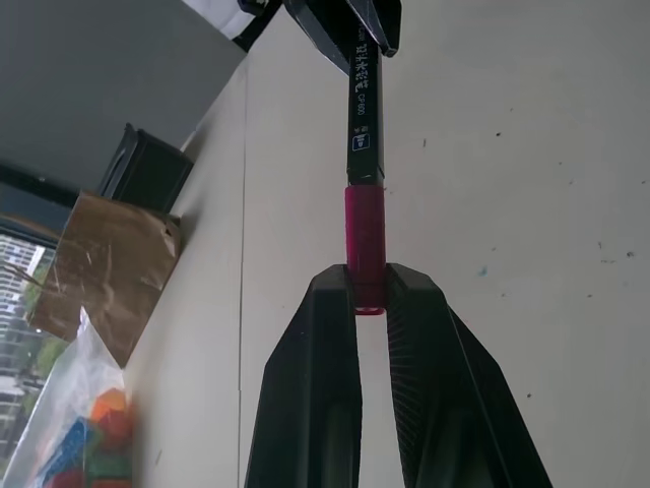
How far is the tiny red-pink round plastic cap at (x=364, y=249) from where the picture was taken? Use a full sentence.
The tiny red-pink round plastic cap at (x=364, y=249) has a depth from the camera of 100 mm.
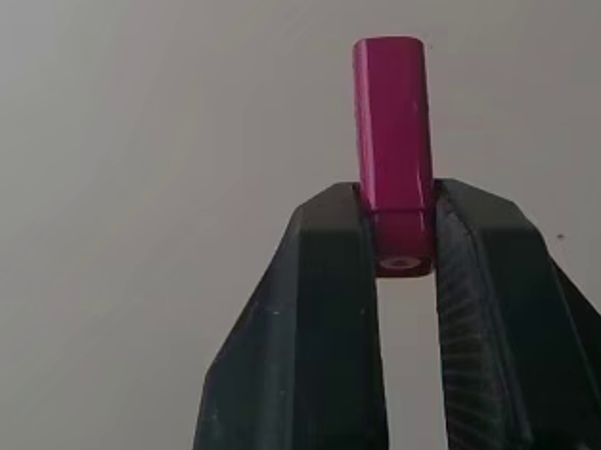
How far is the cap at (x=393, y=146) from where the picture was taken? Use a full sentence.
The cap at (x=393, y=146) has a depth from the camera of 97 mm.
